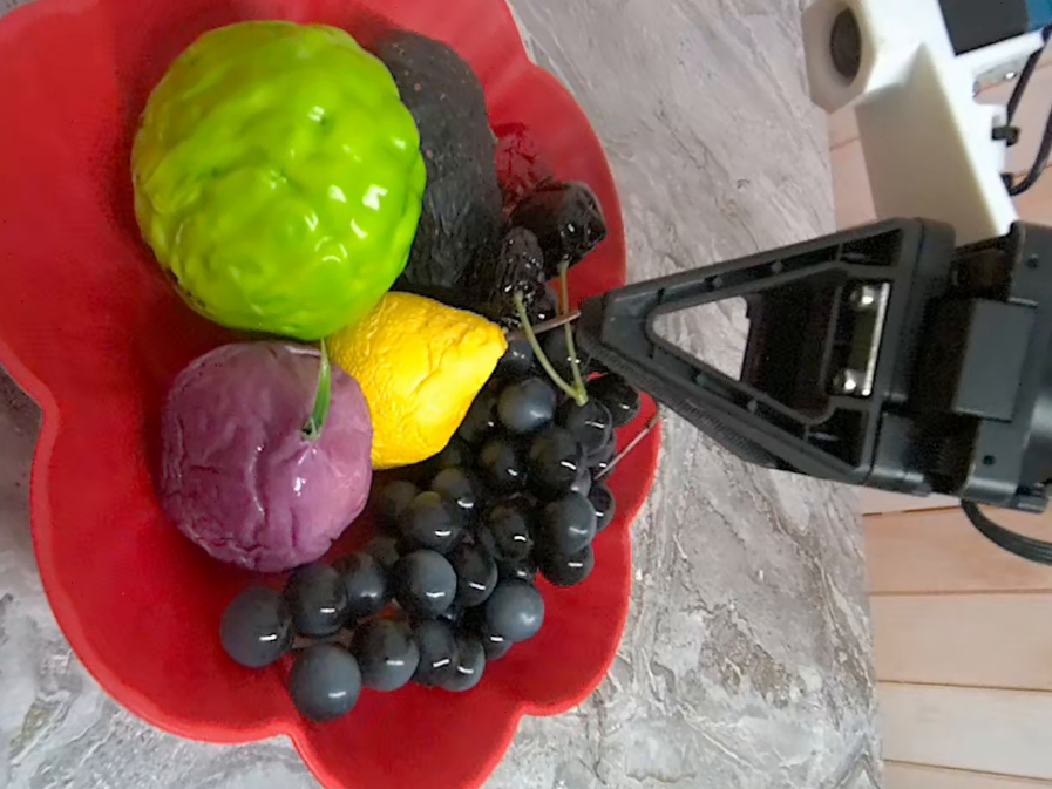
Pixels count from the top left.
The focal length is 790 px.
Input: is the bumpy green ball more than 100 mm across
Return a boolean.
Output: False
Input: Someone wants to drag the black speckled fruit at [460, 222] to the bumpy green ball. Do they drag it right or left in the picture?
Output: Left
